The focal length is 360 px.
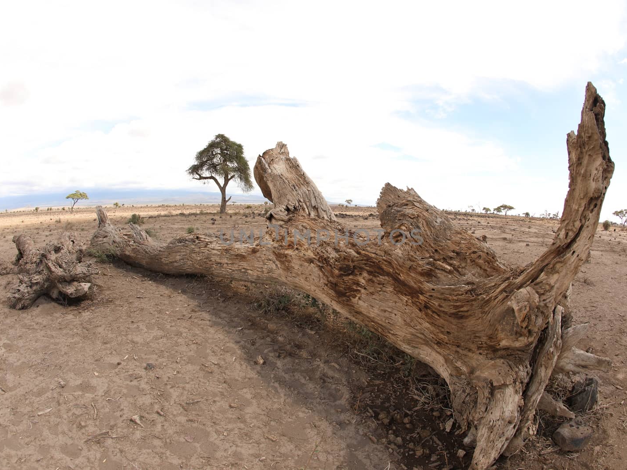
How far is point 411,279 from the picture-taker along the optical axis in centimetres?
345

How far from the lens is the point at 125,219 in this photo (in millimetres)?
21656

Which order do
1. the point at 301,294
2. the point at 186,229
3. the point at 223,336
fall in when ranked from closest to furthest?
the point at 223,336 < the point at 301,294 < the point at 186,229

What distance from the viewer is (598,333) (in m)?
4.57

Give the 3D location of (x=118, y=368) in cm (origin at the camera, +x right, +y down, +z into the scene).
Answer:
(-199, 137, 372)

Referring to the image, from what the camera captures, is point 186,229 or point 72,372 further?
point 186,229

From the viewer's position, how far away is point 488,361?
2.96 meters

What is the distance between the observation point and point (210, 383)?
3.65 meters

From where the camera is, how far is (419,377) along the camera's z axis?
12.4 ft

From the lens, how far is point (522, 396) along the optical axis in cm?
285

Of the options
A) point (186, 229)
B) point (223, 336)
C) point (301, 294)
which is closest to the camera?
point (223, 336)

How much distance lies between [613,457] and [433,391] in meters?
1.43

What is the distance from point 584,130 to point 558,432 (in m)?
2.53

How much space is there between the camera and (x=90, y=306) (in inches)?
199

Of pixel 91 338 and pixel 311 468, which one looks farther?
pixel 91 338

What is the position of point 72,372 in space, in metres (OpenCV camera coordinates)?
(-2.38, 1.36, 3.62)

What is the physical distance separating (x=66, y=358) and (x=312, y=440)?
2.72 meters

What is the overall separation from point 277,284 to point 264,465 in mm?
2519

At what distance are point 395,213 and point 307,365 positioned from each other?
2.39 metres

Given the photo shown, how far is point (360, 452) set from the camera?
3042mm

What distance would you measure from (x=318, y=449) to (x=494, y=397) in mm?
1492

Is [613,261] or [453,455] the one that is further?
[613,261]

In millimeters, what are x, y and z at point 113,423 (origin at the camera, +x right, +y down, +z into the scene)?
(-1687, 1589, 3069)
